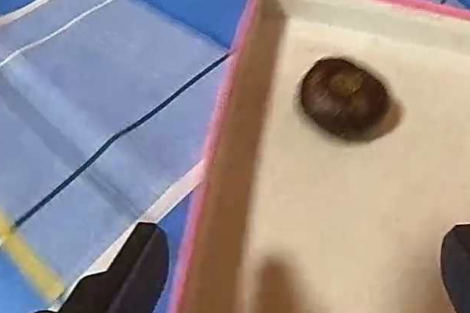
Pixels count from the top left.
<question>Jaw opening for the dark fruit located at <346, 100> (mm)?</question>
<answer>42 millimetres</answer>
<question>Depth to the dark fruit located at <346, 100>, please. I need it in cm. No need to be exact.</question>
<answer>22 centimetres</answer>
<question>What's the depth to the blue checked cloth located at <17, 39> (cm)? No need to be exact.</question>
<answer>24 centimetres</answer>
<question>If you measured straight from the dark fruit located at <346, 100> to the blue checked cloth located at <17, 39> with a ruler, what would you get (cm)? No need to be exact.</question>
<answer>20 centimetres</answer>
